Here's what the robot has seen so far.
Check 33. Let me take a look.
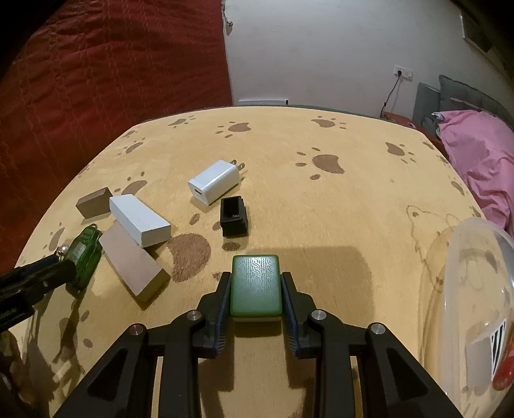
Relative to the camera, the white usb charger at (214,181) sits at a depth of seven inches.
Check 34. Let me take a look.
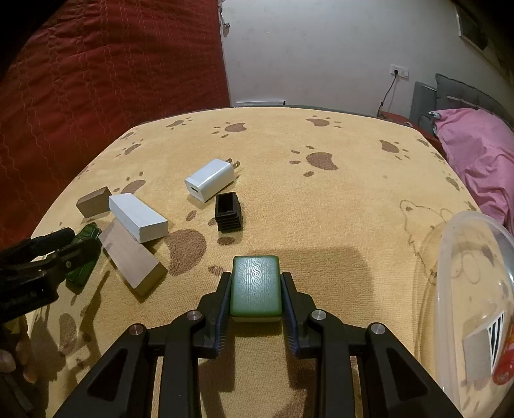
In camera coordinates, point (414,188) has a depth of seven inches.
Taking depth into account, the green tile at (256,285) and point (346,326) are two inches apart.
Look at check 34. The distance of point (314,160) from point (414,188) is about five inches.
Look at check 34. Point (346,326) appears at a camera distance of three inches.
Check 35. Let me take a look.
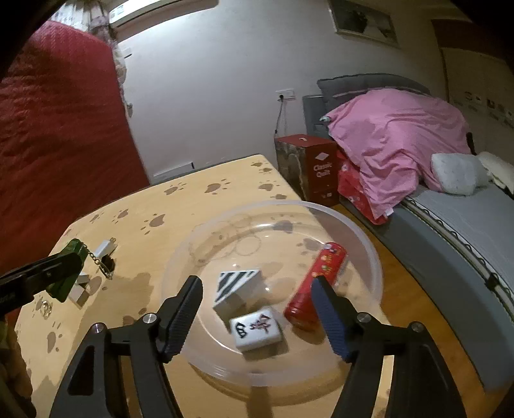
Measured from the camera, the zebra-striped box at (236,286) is seven inches away.
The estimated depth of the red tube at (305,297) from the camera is six inches.
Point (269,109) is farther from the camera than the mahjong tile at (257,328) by fifty-four inches.
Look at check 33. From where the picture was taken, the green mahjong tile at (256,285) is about four inches away.
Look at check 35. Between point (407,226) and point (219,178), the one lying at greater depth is point (407,226).
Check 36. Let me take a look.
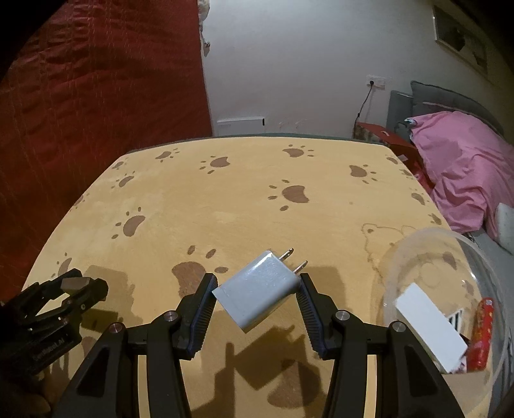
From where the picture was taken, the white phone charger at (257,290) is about four inches away.
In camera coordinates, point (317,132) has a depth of fifty-eight inches.
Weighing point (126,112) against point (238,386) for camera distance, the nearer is point (238,386).
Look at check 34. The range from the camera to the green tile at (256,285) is four inches.
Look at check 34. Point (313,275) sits five inches from the camera.
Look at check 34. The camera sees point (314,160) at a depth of nine inches.
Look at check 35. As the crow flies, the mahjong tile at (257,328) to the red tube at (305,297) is two inches.
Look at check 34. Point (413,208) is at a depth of six inches.
